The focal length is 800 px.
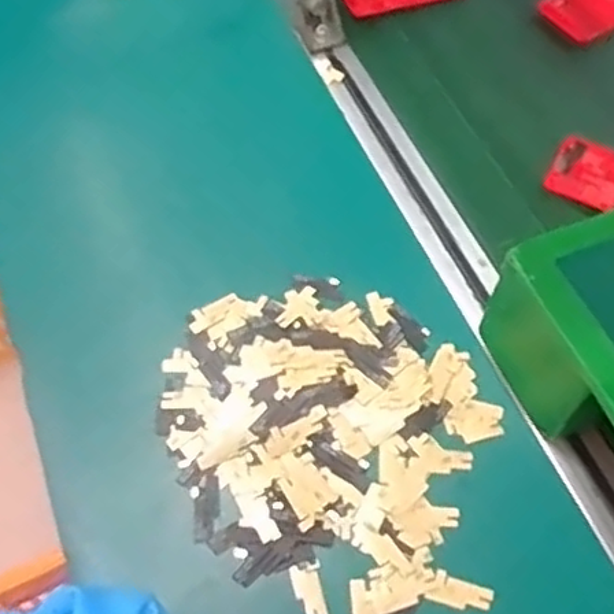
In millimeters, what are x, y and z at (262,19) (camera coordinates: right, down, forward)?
(-45, -288, 777)

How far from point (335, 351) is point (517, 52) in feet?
1.101

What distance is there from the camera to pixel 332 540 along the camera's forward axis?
49.4 centimetres

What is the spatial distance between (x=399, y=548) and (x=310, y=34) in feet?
1.442

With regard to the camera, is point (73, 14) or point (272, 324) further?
point (73, 14)

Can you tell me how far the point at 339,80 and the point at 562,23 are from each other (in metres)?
0.208

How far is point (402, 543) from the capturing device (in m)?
0.494

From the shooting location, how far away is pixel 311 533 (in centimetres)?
49.5

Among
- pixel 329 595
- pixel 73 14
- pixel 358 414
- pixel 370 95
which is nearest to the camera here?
pixel 329 595

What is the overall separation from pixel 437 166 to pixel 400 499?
0.877 feet

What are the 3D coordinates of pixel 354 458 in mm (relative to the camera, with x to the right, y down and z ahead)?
(30, 96, 519)

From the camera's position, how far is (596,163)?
0.635m

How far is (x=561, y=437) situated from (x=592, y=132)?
276mm

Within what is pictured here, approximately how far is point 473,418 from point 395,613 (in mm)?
132

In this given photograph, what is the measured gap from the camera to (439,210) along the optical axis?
60.7 centimetres

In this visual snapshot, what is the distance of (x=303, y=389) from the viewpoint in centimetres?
53.3

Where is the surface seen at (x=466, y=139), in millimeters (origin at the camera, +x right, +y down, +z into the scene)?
(131, -138, 645)

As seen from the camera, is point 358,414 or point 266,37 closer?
point 358,414

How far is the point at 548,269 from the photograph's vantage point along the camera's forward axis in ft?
1.533

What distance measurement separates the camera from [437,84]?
2.201 feet

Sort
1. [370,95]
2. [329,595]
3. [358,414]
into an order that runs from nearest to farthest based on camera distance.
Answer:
[329,595] → [358,414] → [370,95]

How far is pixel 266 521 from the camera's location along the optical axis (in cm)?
49.7

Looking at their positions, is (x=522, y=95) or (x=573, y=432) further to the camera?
(x=522, y=95)
